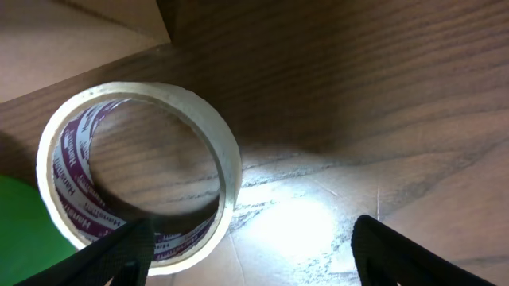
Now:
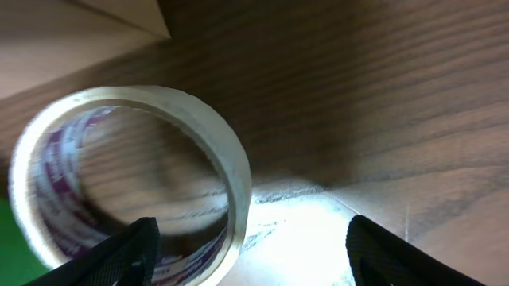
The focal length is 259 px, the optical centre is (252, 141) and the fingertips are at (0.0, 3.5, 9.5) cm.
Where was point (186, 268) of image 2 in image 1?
[184, 243]
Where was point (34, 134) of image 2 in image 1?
[55, 123]
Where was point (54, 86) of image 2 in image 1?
[71, 83]
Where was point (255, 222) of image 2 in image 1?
[245, 203]
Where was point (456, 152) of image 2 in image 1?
[418, 139]
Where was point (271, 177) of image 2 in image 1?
[259, 162]
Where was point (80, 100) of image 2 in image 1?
[93, 94]
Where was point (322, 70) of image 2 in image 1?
[304, 68]
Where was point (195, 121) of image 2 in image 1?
[192, 111]
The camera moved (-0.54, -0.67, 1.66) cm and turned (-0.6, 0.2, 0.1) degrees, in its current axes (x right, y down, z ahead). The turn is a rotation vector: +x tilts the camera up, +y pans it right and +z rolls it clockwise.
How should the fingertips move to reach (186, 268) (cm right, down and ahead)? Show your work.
Same point in image 1: (184, 243)
Lens distortion: small
Without the rotation = (184, 243) rotated by (0.6, -0.2, -0.1) degrees = (183, 240)
Shift in y = 240 − 268 = -28 px
Pixels from centre = 240 − 141 = 99 px
Depth = (focal length × move down − pixels from centre × move ahead) / shift = (259 × (-0.67) − 99 × 1.66) / (-28) = (-173.53 − 164.34) / (-28) = -337.87 / (-28) = 12.1 cm
Right of the camera = (x − centre x) × depth / focal length = (186 − 252) × 12.1 / 259 = -3.1 cm
Down from the camera = (y − centre y) × depth / focal length = (268 − 141) × 12.1 / 259 = 5.9 cm
From the fingertips = (right, down, depth) − fingertips = (-3.1, 5.9, 12.1) − (0.0, 3.5, 9.5) = (-3.1, 2.4, 2.6) cm
Is that point where the fingertips would close? no
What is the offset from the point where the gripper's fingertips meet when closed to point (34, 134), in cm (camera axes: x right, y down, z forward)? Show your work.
Same point in image 1: (55, 123)
Lens distortion: small
Without the rotation = (55, 123) rotated by (0.6, -0.2, -0.1) degrees = (53, 121)
Shift in x = 53 − 34 = 19 px
Pixels from centre = 53 − 252 = -199 px
Depth = (focal length × move right − pixels from centre × move ahead) / shift = (259 × (-0.54) − (-199) × 1.66) / 19 = (-139.86 − (-330.34)) / 19 = 190.48 / 19 = 10.0 cm
Right of the camera = (x − centre x) × depth / focal length = (34 − 252) × 10.0 / 259 = -8.4 cm
Down from the camera = (y − centre y) × depth / focal length = (134 − 141) × 10.0 / 259 = -0.3 cm
From the fingertips = (right, down, depth) − fingertips = (-8.4, -0.3, 10.0) − (0.0, 3.5, 9.5) = (-8.4, -3.8, 0.5) cm
Is that point where the fingertips would close? no
